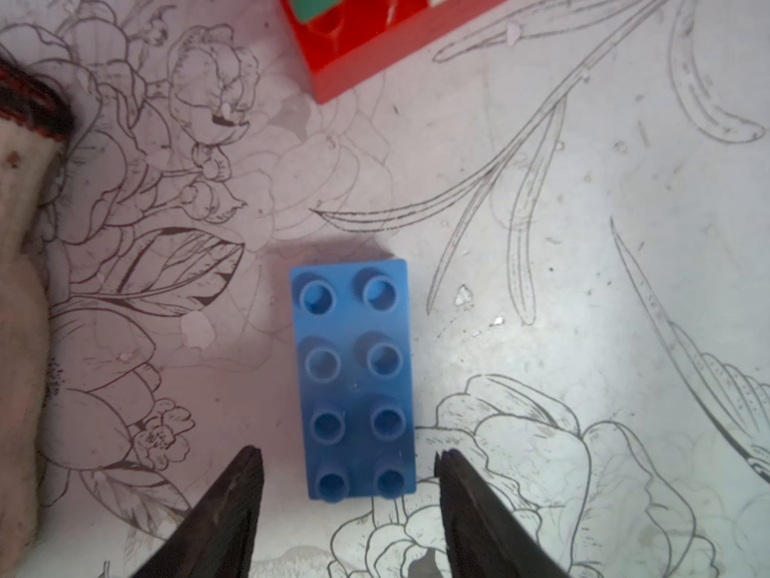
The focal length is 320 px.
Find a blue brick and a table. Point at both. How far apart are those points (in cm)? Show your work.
Blue brick: pixel (352, 379), depth ≈ 8.9 cm
Table: pixel (607, 300), depth ≈ 10.8 cm
Offset across the image ≈ 8.7 cm
Depth offset = 10.8 − 8.9 = 1.9 cm
Distance = √(offset across the image² + depth offset²) = √(8.7² + 1.9²) = 8.9 cm
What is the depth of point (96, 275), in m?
0.11
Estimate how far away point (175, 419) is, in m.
0.11
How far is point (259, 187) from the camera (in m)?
0.10
